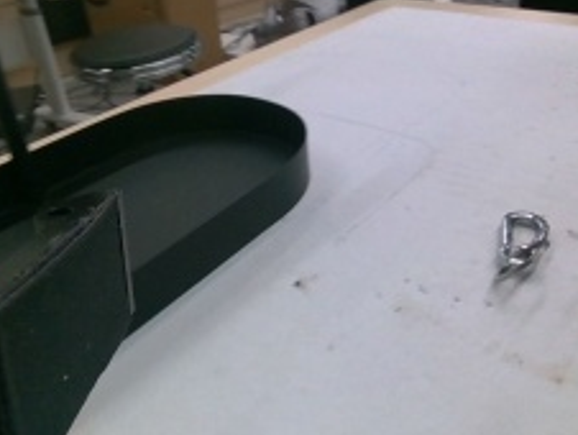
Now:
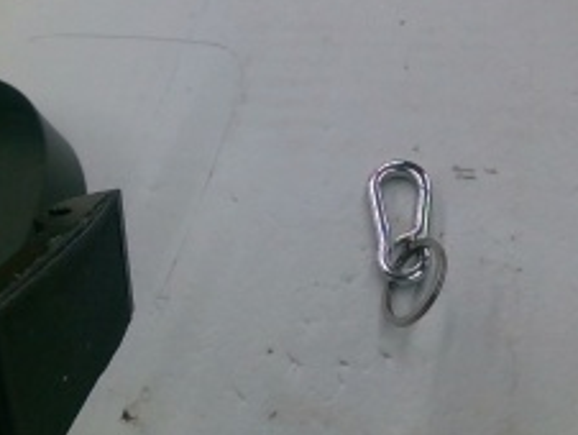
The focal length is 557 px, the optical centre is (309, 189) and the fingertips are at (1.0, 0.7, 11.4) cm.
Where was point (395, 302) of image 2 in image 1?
[504, 280]
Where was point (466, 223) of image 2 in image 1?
[570, 259]
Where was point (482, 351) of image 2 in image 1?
[560, 319]
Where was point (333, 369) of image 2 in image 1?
[448, 300]
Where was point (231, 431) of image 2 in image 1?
[367, 309]
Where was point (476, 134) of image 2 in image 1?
out of view
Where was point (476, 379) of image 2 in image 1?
[552, 331]
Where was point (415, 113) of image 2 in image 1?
[548, 199]
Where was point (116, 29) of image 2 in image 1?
[354, 119]
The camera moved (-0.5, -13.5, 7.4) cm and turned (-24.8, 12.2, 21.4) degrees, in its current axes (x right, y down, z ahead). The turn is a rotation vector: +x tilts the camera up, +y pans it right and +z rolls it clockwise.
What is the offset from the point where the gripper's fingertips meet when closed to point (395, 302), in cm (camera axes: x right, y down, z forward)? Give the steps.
Match in image 1: (504, 280)
Lens distortion: small
Without the rotation = (504, 280) rotated by (24.8, -12.2, -21.4) degrees = (359, -16)
Shift in y = -16 − 302 = -318 px
Pixels from centre = -16 − 189 = -205 px
Depth = (focal length × move down − pixels from centre × move ahead) / shift = (557 × (-13.5) − (-205) × 7.4) / (-318) = (-7519.5 − (-1517)) / (-318) = -6002.5 / (-318) = 18.9 cm
Right of the camera = (x − centre x) × depth / focal length = (395 − 309) × 18.9 / 557 = 2.9 cm
Down from the camera = (y − centre y) × depth / focal length = (302 − 189) × 18.9 / 557 = 3.8 cm
Offset = (right, down, depth) − fingertips = (2.9, 3.8, 18.9) − (1.0, 0.7, 11.4) = (1.9, 3.1, 7.5) cm
Between the fingers? no
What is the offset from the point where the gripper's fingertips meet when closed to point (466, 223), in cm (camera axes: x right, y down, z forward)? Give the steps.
Match in image 1: (570, 259)
Lens distortion: small
Without the rotation = (570, 259) rotated by (24.8, -12.2, -21.4) degrees = (413, -60)
Shift in y = -60 − 223 = -283 px
Pixels from centre = -60 − 189 = -249 px
Depth = (focal length × move down − pixels from centre × move ahead) / shift = (557 × (-13.5) − (-249) × 7.4) / (-283) = (-7519.5 − (-1842.6)) / (-283) = -5676.9 / (-283) = 20.1 cm
Right of the camera = (x − centre x) × depth / focal length = (466 − 309) × 20.1 / 557 = 5.7 cm
Down from the camera = (y − centre y) × depth / focal length = (223 − 189) × 20.1 / 557 = 1.2 cm
Offset = (right, down, depth) − fingertips = (5.7, 1.2, 20.1) − (1.0, 0.7, 11.4) = (4.7, 0.5, 8.7) cm
Between the fingers? no
